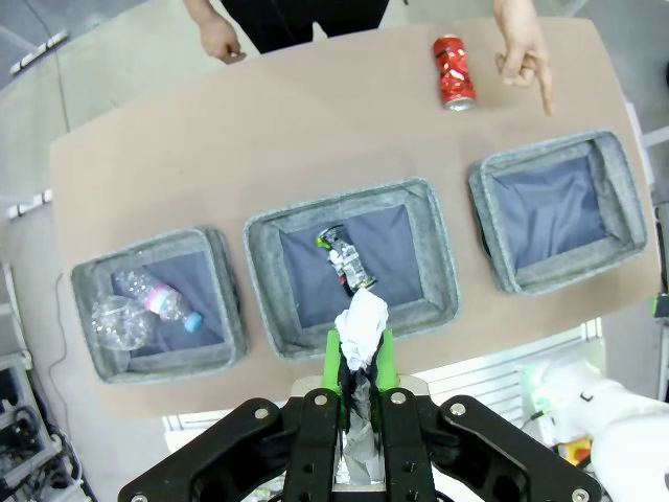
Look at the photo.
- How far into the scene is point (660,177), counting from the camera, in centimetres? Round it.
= 141
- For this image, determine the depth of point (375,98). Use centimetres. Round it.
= 59
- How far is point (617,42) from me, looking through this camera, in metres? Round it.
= 1.43
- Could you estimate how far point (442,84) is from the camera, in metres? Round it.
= 0.56
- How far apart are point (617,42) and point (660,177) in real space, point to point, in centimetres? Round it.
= 79
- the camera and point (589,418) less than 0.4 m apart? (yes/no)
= No.
